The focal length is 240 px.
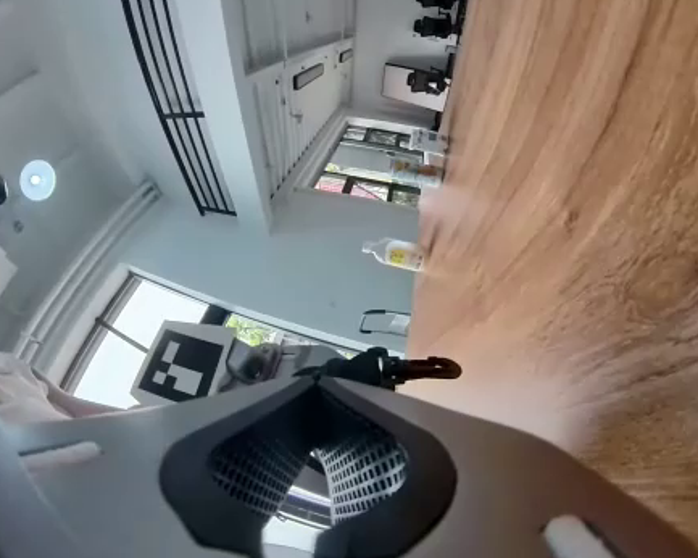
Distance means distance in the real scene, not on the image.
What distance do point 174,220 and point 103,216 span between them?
1.18 meters

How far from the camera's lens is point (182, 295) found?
2.97 m

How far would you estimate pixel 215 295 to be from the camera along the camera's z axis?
2.75 meters

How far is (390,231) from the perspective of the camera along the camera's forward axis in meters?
3.32

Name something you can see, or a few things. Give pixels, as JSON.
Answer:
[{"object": "black clip", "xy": [410, 371]}]

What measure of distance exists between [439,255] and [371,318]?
2187 millimetres

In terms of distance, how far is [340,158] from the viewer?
4.72 metres

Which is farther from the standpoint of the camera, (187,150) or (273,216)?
(273,216)

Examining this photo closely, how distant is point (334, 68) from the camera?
149.69 inches

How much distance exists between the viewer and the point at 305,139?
12.946 feet

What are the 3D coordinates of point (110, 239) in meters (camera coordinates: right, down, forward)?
(-3.560, -0.536, 2.634)

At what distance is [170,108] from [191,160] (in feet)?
2.44

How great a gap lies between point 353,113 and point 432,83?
6.872ft

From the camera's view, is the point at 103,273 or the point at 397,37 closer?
the point at 103,273

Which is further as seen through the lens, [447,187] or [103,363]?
[103,363]

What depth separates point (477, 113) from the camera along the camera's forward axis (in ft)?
1.22

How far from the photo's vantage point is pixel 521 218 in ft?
0.74

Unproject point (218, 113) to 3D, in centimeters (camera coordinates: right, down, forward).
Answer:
(-125.9, -163.2, 188.4)
